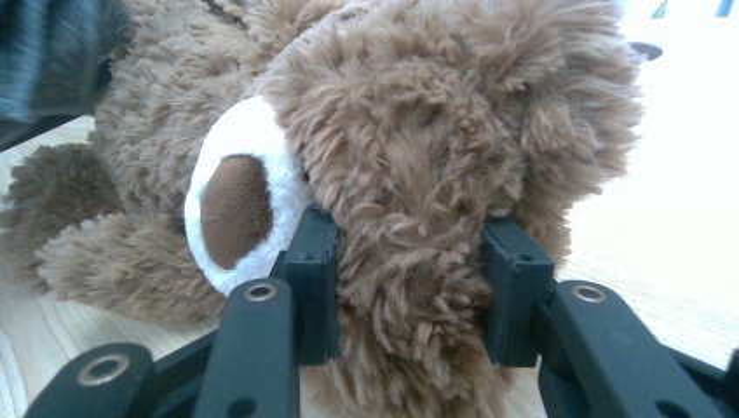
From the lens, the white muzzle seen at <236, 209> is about 10 centimetres away.
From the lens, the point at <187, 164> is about 16 centimetres away.
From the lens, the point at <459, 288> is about 8 centimetres away.
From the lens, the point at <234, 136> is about 10 centimetres away.
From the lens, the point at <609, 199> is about 19 centimetres away.
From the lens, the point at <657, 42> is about 32 centimetres away.
